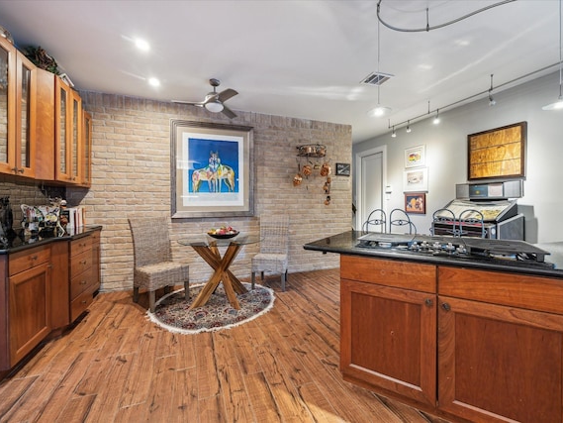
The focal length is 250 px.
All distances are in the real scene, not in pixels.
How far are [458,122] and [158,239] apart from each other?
4808 mm

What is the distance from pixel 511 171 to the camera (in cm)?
333

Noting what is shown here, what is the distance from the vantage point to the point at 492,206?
3.32 m

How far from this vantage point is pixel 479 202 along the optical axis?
3.61m

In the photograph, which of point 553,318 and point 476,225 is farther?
point 476,225

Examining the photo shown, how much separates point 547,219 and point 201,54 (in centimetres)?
434

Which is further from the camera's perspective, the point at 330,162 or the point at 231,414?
the point at 330,162

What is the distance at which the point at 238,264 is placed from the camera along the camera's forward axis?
396 cm

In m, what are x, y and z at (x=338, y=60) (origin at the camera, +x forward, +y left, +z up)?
(2.64, -0.60, 1.58)

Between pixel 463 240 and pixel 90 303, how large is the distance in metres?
3.63

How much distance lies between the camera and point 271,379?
5.68 ft

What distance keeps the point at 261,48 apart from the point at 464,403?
301 centimetres

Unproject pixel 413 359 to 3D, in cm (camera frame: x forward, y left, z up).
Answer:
(142, -74, -83)

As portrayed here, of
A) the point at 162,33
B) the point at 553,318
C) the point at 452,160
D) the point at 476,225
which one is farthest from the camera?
the point at 452,160

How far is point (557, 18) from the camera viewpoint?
2.07m

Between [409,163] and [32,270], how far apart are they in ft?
18.0

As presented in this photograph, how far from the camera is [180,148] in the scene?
142 inches

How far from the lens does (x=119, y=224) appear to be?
11.0ft

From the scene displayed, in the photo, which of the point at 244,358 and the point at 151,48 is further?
the point at 151,48

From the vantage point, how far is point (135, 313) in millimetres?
2718

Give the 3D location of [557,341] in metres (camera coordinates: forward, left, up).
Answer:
(1.09, -1.19, -0.56)

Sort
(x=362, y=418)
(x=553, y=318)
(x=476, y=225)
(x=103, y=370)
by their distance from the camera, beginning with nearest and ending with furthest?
(x=553, y=318), (x=362, y=418), (x=103, y=370), (x=476, y=225)

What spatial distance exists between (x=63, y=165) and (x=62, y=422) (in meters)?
2.22
